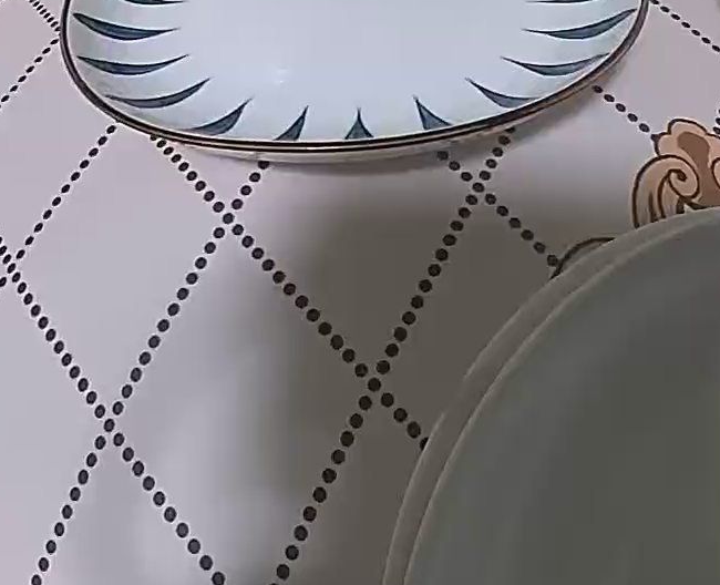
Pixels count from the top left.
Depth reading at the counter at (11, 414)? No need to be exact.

158mm

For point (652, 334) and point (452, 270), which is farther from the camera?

point (452, 270)

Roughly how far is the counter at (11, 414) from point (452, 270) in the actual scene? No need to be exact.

118mm

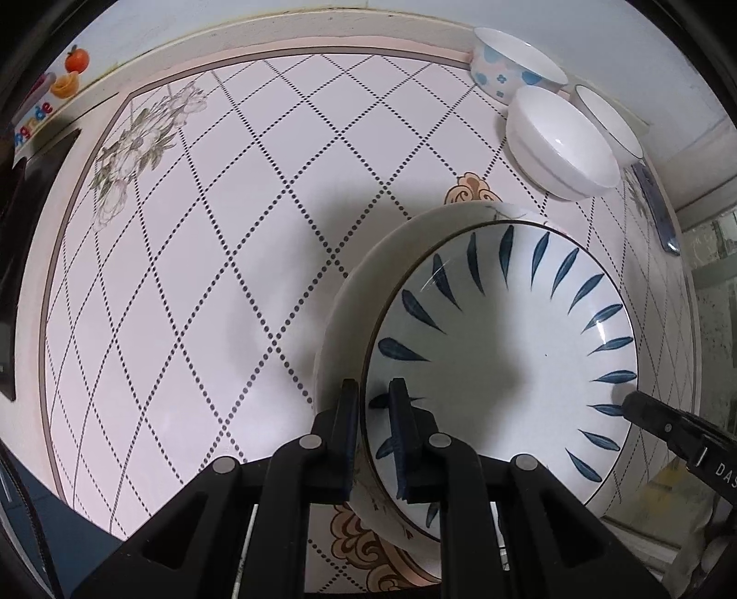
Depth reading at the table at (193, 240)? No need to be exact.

157mm

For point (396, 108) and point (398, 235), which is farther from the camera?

point (396, 108)

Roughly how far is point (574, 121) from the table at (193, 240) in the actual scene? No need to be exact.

327mm

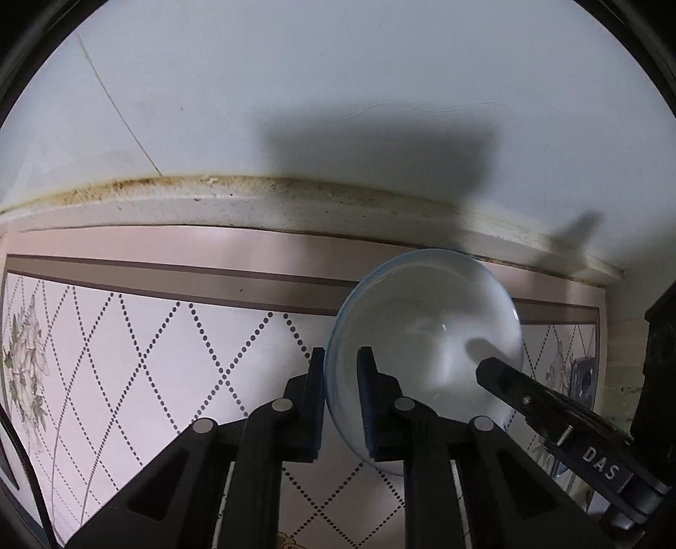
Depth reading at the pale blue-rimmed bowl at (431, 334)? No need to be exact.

161mm

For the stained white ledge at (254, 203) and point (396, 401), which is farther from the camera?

the stained white ledge at (254, 203)

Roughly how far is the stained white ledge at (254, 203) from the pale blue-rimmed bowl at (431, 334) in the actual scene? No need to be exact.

137mm

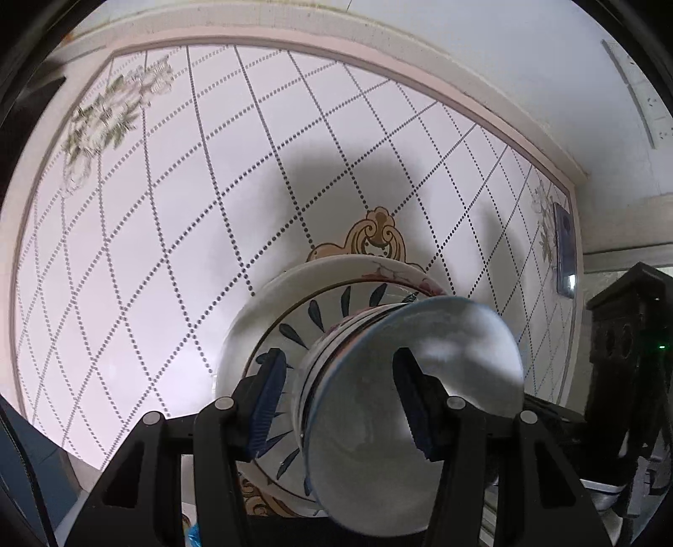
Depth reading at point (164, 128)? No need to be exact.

163mm

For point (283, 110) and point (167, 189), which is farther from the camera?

point (283, 110)

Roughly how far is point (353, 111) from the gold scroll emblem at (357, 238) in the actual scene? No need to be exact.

131mm

